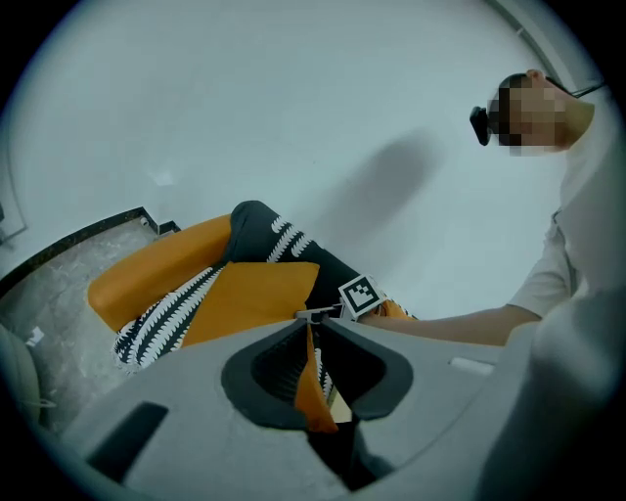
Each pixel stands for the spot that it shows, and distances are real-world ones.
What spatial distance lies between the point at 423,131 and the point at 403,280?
68.1 centimetres

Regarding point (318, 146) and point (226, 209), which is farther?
point (226, 209)

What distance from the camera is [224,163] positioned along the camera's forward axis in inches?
24.08

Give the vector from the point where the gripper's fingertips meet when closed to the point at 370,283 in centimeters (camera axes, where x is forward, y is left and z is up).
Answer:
(15.4, -10.1, -1.3)

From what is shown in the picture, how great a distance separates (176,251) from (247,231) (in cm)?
30.7

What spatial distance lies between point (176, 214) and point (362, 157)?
3.950ft

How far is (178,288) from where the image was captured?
42.9 centimetres

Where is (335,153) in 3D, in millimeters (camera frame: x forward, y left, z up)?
(519, -93, 374)

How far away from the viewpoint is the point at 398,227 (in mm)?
585

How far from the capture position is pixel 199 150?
598 millimetres

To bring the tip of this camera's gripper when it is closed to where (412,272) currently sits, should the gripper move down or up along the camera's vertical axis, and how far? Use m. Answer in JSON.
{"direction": "down", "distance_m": 0.068}

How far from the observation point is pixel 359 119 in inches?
17.45

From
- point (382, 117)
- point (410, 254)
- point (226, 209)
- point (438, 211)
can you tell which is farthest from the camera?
point (226, 209)

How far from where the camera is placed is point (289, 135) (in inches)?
20.38

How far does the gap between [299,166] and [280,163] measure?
0.291 ft

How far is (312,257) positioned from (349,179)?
367mm

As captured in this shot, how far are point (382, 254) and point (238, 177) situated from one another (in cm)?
78.2

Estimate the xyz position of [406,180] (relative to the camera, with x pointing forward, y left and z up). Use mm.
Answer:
(502, -375, 271)

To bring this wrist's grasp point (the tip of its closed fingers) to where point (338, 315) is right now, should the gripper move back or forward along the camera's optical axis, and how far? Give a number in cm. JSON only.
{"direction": "forward", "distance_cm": 15.5}

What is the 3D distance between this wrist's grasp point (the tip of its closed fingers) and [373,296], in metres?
0.17

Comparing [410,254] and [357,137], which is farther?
[410,254]

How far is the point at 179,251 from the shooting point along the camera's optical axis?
1.253 feet

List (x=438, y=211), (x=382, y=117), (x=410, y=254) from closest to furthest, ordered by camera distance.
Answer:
(x=382, y=117), (x=438, y=211), (x=410, y=254)

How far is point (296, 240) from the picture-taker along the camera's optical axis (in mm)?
648

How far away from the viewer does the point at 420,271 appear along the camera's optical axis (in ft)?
2.11

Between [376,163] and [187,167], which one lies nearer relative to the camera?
[376,163]

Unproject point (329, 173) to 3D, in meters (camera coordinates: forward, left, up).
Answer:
(0.557, -0.068, 0.302)
